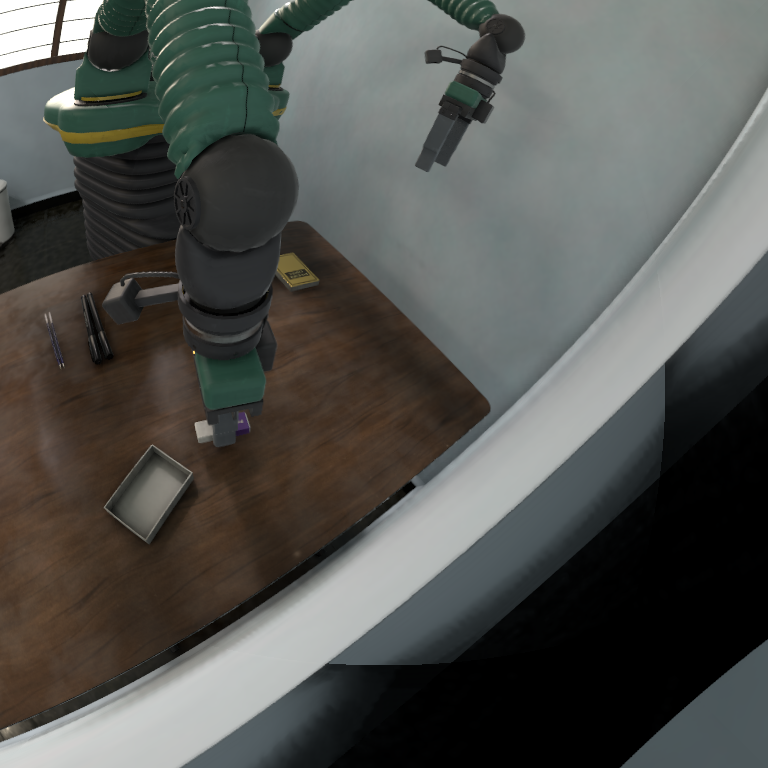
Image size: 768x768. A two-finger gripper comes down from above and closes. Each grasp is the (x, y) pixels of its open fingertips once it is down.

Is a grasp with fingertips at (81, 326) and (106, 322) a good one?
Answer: Yes

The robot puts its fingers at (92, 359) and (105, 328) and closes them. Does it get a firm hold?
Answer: No

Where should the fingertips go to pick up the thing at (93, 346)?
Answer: [[81, 331], [107, 321]]

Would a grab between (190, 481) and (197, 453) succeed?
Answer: No

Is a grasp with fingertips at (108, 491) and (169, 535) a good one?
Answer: Yes

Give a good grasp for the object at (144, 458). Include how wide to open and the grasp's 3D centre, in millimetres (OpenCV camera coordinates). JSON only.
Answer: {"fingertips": [[123, 474], [180, 515]], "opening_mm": 82, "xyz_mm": [-249, 118, 313]}

